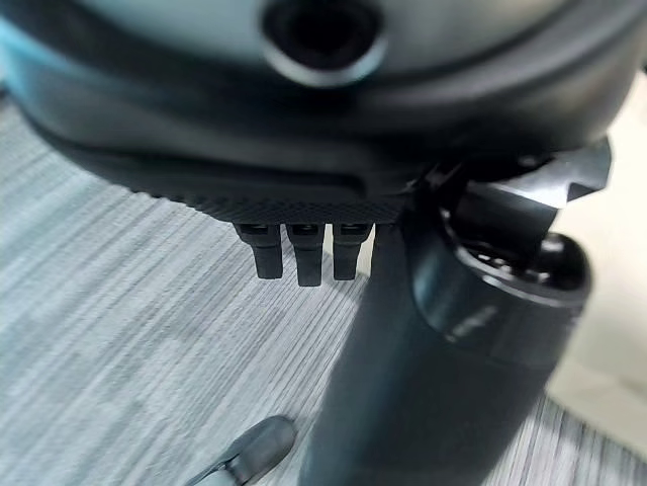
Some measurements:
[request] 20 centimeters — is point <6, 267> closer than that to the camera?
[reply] No
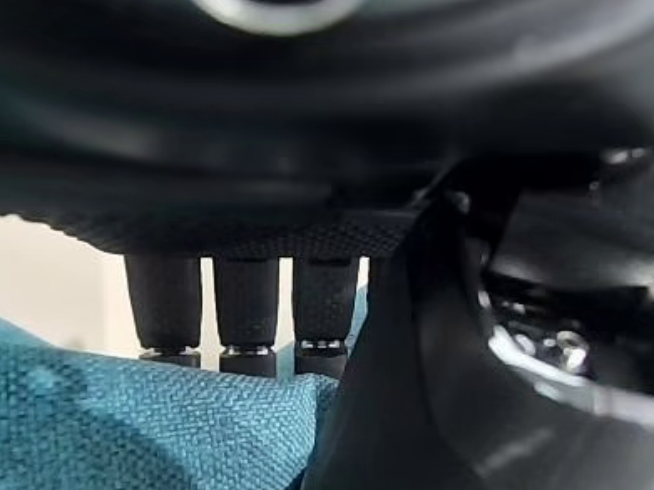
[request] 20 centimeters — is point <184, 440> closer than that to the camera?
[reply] Yes
